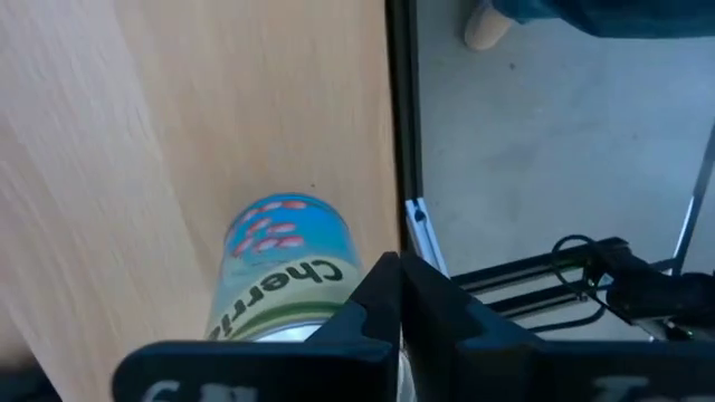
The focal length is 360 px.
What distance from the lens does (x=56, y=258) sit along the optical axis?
16.8cm

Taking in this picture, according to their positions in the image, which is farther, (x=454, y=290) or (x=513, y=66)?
(x=513, y=66)

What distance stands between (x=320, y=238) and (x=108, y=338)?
0.455 feet

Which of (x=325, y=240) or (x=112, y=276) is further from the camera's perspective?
(x=112, y=276)

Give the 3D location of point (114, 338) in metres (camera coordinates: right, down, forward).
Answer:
(-0.131, 0.072, 0.191)

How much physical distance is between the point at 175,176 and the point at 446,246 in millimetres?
1242

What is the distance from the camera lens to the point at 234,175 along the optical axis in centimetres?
17.3

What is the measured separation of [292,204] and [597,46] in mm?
1386

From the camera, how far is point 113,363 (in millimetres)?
196

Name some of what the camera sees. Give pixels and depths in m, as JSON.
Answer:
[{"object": "blue can", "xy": [284, 278], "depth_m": 0.116}]

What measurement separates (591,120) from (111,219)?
1.492 meters

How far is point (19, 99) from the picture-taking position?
0.464ft

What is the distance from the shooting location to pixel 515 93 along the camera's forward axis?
117.2 centimetres

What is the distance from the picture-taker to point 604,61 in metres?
1.202

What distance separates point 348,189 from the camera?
0.189 meters

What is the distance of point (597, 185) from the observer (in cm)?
140.9

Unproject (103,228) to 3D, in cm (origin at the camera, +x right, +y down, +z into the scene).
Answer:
(-12.0, 1.1, 16.7)

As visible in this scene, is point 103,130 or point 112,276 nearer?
point 103,130
